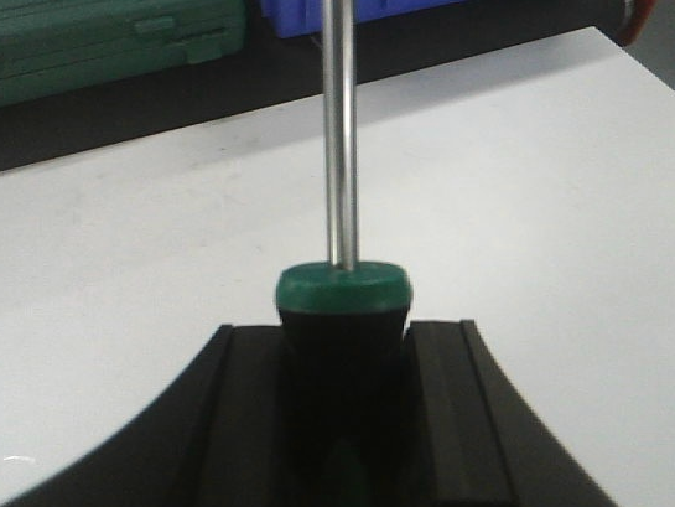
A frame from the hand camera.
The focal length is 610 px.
What's the camera depth reading for pixel <525, 439>?
Options: 0.078 m | 0.051 m
-> 0.078 m
which is nearer, pixel <432, 234> or pixel <14, 343>
Options: pixel <14, 343> | pixel <432, 234>
-> pixel <14, 343>
How far do you reckon pixel <583, 123> is from pixel <14, 343>?
Options: 0.600 m | 0.290 m | 0.068 m | 0.140 m
-> 0.600 m
Pick the farther one: pixel <583, 123> or pixel <430, 262>.
Options: pixel <430, 262> | pixel <583, 123>
-> pixel <583, 123>
